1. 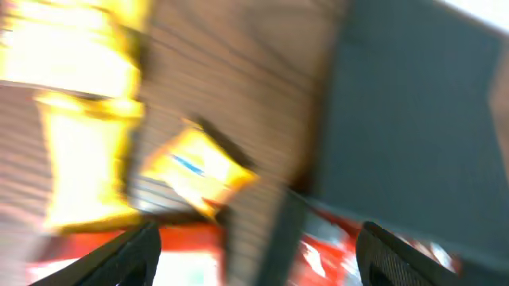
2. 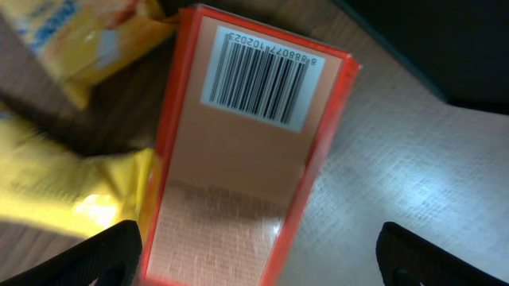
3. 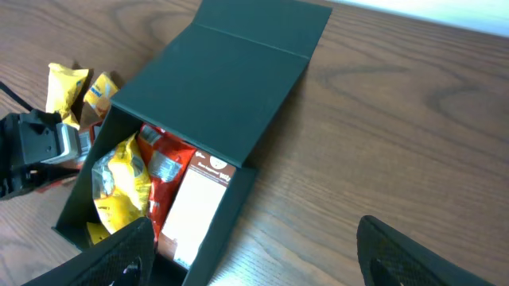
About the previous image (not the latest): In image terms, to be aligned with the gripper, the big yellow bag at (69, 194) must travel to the right.
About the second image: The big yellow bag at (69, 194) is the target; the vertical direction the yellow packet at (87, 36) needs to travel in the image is down.
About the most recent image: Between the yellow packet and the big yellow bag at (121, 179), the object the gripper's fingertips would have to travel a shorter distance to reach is the big yellow bag.
